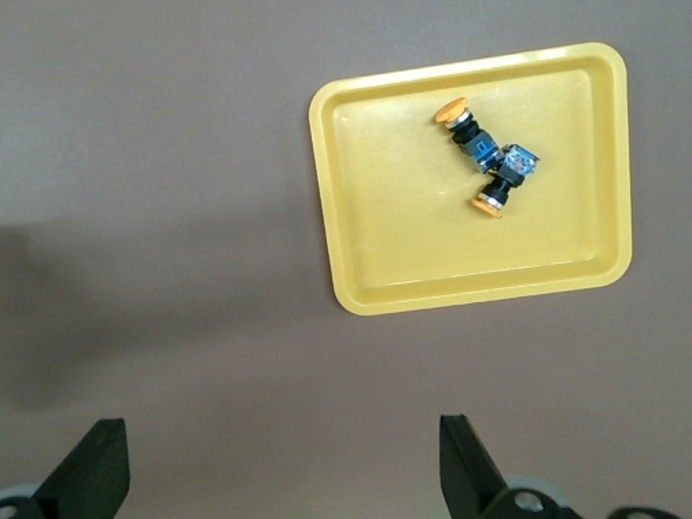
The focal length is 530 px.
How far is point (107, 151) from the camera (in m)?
0.613
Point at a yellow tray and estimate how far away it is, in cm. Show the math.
Location: (412, 247)
Edges: (321, 201), (628, 160)
Apparent span = sqrt((628 - 321)^2 + (201 - 160)^2) = 310 px
True span ≈ 33.5 cm
Depth = focal length * true span / apparent span = 530 * 33.5 / 310 = 57.3 cm
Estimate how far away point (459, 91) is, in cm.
58.2
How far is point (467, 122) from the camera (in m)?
0.553
